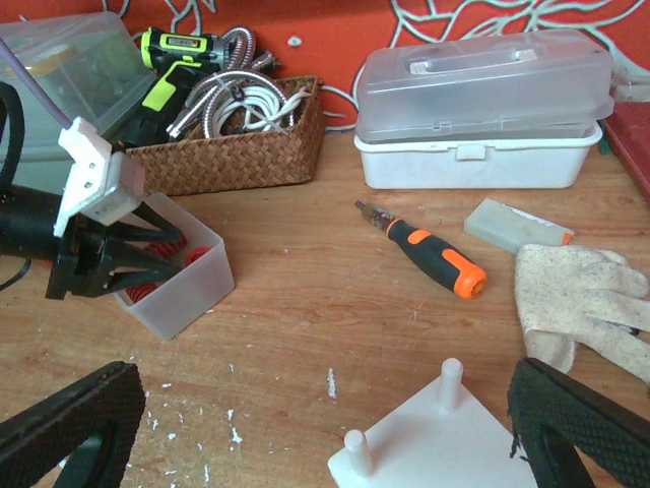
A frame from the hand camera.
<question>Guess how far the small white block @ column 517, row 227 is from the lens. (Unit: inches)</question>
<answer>About 16.2 in</answer>
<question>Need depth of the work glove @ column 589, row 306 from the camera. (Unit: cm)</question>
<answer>About 33.3 cm</answer>
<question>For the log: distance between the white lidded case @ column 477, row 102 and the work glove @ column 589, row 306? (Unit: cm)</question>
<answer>About 22.8 cm</answer>
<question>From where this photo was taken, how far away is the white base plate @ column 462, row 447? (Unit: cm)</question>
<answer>About 27.7 cm</answer>
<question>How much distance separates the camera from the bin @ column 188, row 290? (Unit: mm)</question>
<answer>About 382 mm</answer>
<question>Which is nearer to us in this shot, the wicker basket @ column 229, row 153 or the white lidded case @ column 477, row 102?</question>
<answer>The white lidded case</answer>
